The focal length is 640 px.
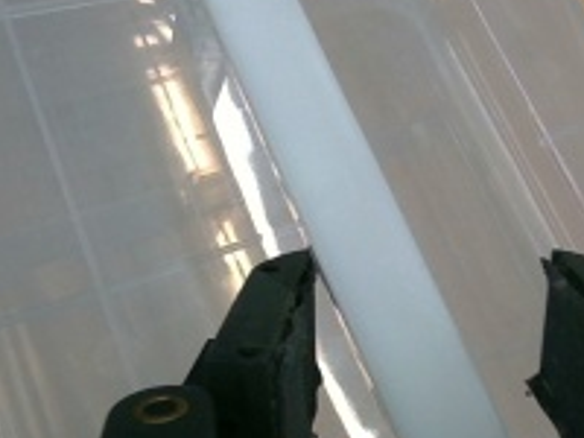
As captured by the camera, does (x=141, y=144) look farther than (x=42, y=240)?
Yes

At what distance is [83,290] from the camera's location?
29.6 centimetres

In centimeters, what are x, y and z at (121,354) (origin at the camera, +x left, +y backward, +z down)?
(7.4, -28.7, 6.0)

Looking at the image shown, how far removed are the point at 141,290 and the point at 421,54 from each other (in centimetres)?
20.5

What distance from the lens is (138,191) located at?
1.041 ft

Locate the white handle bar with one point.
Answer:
[316,159]

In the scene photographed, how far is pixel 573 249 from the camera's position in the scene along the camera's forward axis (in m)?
0.335

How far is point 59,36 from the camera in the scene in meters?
0.345

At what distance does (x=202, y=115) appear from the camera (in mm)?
337

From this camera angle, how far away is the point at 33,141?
320 millimetres

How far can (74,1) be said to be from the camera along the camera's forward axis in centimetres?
35.4

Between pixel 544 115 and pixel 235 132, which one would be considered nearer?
pixel 235 132

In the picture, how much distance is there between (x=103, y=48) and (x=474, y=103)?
0.662ft

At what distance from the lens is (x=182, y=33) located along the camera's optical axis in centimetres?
35.5

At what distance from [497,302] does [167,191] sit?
0.573 feet

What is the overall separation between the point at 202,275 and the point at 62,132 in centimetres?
9.8

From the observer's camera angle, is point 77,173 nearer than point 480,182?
Yes

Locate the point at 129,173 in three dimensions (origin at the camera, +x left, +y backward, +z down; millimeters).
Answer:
(76, -320, -21)
